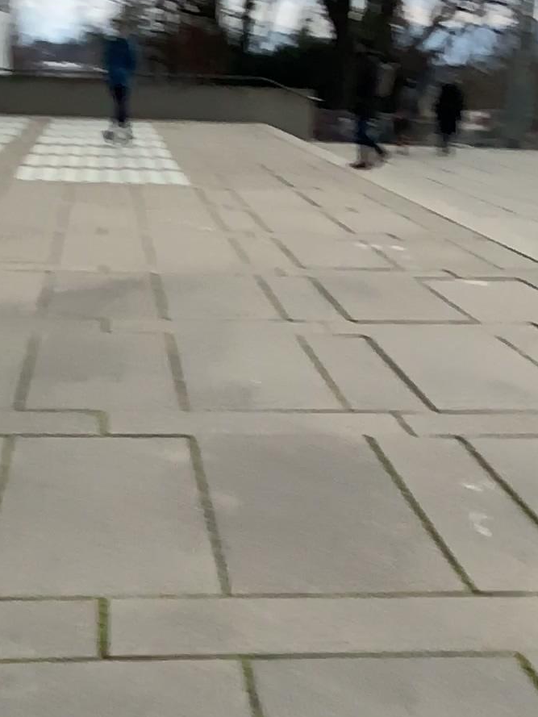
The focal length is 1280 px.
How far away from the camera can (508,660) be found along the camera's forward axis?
3358 mm

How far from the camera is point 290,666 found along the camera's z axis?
328 centimetres

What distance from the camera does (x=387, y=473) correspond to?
478 cm

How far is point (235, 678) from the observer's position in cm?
320
